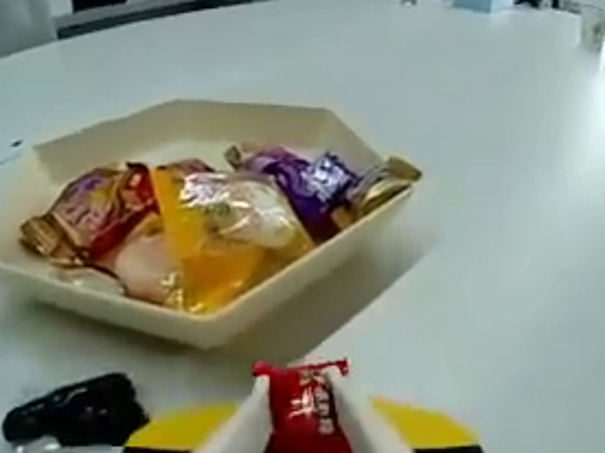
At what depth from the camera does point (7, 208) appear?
198 millimetres

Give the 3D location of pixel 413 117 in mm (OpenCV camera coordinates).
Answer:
(94, -92, 377)

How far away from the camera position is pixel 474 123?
0.37 meters

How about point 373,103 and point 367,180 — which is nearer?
point 367,180

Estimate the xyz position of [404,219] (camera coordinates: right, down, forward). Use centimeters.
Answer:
(5.5, -0.3, 24.5)

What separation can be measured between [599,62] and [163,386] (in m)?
0.83

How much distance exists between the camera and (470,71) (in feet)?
1.72

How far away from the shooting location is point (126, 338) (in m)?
0.17

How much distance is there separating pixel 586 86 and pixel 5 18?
3.501 feet

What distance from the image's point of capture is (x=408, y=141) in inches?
13.12

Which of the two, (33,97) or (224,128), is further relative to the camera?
(33,97)

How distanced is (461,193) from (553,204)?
0.200 ft

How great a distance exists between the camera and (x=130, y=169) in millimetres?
229

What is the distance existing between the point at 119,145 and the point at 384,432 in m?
0.26

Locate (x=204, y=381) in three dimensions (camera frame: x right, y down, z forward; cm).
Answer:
(-3.5, 5.6, 15.7)

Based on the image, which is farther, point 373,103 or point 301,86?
point 301,86

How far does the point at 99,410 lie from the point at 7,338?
7.3 centimetres

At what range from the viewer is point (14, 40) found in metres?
0.78

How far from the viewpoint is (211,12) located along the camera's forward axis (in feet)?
3.22

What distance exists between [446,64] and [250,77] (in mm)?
250

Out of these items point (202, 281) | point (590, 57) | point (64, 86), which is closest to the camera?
point (202, 281)

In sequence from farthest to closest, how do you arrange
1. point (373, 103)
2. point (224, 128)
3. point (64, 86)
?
point (64, 86)
point (373, 103)
point (224, 128)

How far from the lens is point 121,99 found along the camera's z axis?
432 mm
